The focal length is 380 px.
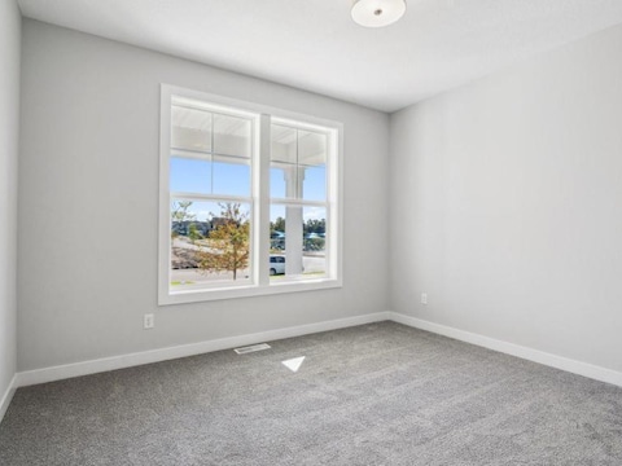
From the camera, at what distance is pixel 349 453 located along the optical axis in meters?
1.95

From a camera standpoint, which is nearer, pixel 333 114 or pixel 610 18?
pixel 610 18

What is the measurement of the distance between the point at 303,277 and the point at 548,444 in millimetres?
2746

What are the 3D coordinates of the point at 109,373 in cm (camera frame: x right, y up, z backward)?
(-160, -112, -296)

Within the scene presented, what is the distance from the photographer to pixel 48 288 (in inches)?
109

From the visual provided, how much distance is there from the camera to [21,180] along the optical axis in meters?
2.70

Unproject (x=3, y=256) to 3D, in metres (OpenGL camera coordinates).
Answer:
(-1.90, -0.15, -2.29)

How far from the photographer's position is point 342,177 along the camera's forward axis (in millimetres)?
4472

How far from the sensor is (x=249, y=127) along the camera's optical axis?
3.93m

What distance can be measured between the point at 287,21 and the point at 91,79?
1617 mm

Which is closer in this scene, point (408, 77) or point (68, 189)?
point (68, 189)

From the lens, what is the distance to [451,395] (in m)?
2.65

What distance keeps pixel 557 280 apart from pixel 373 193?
2.21 meters

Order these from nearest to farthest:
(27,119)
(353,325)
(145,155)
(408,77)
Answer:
(27,119), (145,155), (408,77), (353,325)

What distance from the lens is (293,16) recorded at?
2.73 meters

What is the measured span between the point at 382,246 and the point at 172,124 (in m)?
2.85

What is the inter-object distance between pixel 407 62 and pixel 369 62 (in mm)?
342

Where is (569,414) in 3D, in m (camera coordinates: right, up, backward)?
(1.61, -1.14, -2.38)

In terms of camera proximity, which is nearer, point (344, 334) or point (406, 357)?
point (406, 357)

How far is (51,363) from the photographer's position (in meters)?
2.79

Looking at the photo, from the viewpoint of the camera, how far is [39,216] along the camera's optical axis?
2.75 m

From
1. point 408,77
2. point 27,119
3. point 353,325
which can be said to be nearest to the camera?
point 27,119

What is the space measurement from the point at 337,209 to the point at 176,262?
6.30 feet
